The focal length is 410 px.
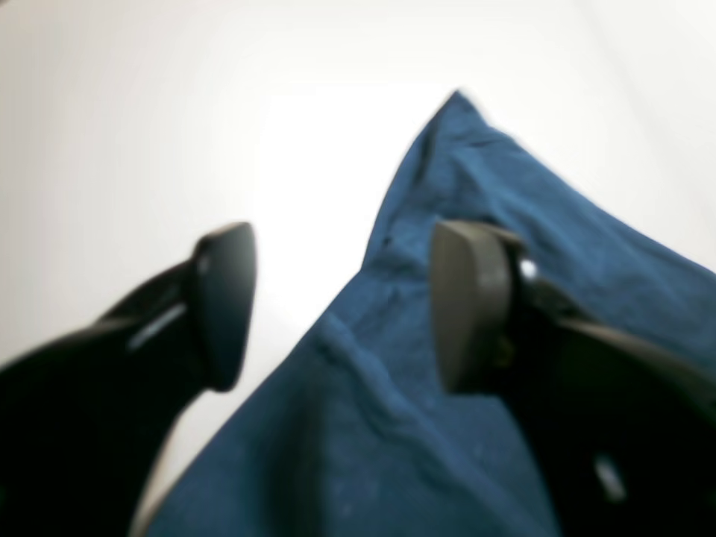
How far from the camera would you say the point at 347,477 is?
7.48 inches

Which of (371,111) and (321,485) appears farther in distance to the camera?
(371,111)

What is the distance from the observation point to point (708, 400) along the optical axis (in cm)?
5.3

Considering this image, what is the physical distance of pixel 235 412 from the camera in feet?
0.62

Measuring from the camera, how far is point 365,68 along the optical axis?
27.2 centimetres

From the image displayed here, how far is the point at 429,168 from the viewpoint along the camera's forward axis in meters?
0.26

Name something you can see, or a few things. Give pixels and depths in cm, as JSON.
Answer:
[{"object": "shirt", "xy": [534, 215], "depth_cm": 25.8}]

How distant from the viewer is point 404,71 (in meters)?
0.28

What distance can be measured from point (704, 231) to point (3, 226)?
0.43 metres

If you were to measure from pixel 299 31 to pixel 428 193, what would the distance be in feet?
0.47

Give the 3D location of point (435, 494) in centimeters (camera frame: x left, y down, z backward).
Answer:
(-3.8, 11.0, -19.7)

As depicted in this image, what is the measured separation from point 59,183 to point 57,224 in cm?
2.3

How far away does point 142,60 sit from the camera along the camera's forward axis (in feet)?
0.80

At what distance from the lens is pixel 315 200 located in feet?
0.77

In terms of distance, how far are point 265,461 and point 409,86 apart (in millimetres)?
242

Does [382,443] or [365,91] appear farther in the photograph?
[365,91]

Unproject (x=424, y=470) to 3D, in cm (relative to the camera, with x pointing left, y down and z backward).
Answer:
(-3.2, 9.9, -19.9)
